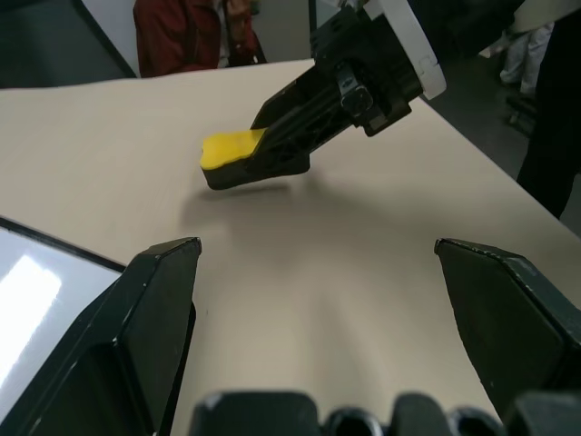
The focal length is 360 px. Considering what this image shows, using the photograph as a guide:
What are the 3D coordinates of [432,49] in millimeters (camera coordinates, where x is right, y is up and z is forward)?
(68, 82, 170)

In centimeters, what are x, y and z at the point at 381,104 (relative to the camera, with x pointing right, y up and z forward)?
(4.8, 6.1, 18.7)

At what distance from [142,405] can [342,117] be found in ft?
0.528

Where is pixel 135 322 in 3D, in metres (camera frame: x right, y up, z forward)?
(-0.027, -0.018, 0.062)

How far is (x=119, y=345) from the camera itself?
59 mm

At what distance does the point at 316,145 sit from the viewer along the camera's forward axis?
200mm

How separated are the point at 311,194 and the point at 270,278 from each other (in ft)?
0.263

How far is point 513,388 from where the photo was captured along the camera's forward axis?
0.226ft

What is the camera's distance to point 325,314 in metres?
0.176

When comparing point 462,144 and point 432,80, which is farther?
point 462,144

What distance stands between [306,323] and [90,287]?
9.7 centimetres

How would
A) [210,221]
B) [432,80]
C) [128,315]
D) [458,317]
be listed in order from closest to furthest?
[128,315] < [458,317] < [432,80] < [210,221]

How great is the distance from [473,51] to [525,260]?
0.435 feet

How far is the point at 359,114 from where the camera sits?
0.607 ft

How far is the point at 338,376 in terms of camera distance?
0.152 metres

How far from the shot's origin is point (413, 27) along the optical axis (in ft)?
0.528

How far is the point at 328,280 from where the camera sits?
0.192m

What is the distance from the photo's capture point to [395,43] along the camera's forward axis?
17.1 cm

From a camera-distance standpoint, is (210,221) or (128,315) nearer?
(128,315)

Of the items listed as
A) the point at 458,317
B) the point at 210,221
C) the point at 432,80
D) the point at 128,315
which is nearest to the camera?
the point at 128,315

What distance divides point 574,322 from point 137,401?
0.255ft

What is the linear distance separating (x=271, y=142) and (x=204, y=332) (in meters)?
0.106

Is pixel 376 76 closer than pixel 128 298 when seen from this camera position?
No
